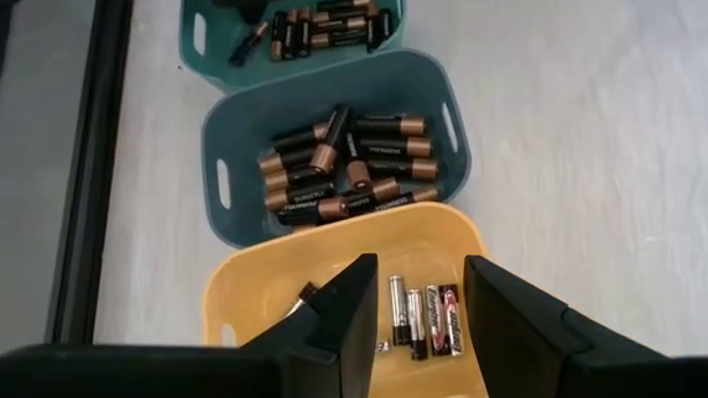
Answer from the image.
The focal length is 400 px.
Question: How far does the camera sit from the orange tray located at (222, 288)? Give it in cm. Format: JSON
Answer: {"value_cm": 22.7}

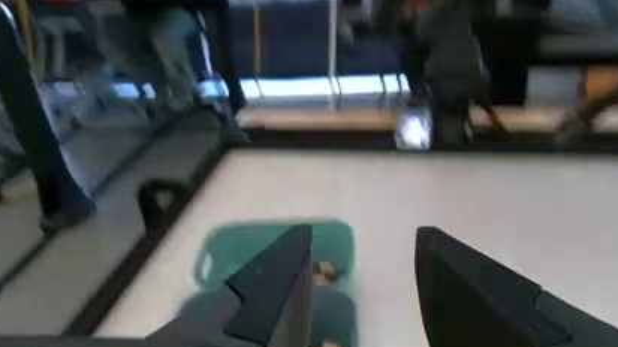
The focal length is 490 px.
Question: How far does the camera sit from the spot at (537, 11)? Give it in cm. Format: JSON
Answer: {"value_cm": 35.5}

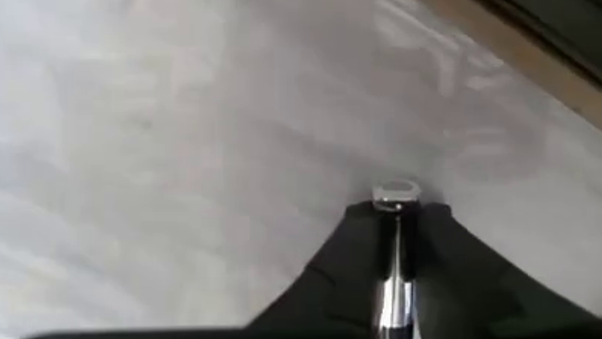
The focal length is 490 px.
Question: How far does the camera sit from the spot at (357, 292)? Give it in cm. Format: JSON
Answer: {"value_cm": 6.7}

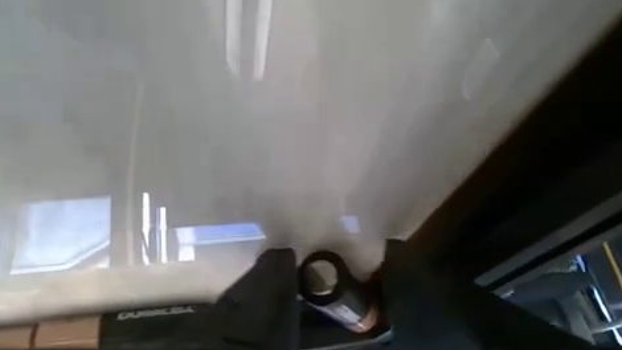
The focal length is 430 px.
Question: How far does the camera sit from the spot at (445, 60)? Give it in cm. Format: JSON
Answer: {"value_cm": 6.3}

